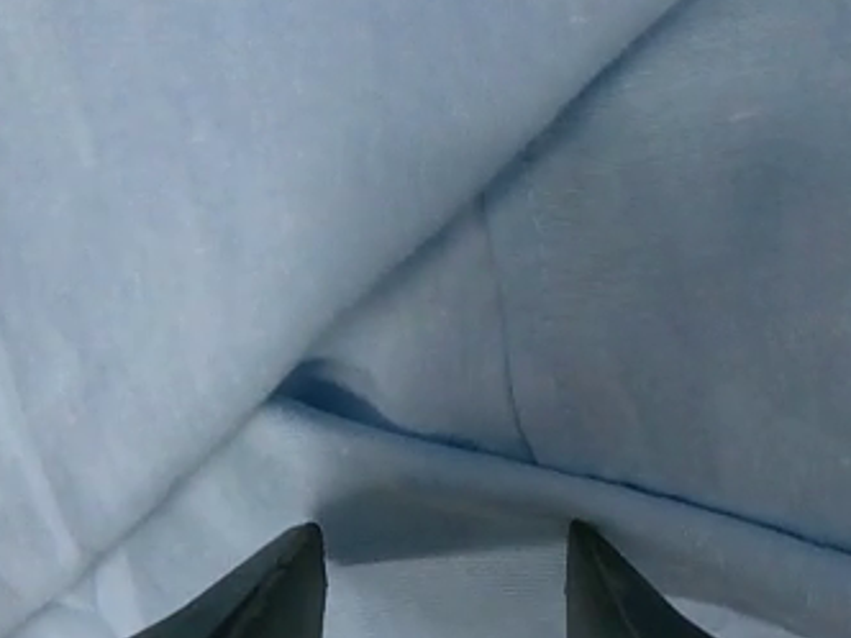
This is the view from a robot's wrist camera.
**How far does the hand need to go straight ahead to be even with the cloth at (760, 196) (cm)?**
3.0 centimeters

**Please say if the cloth is on the left or right of the tool.**
Right

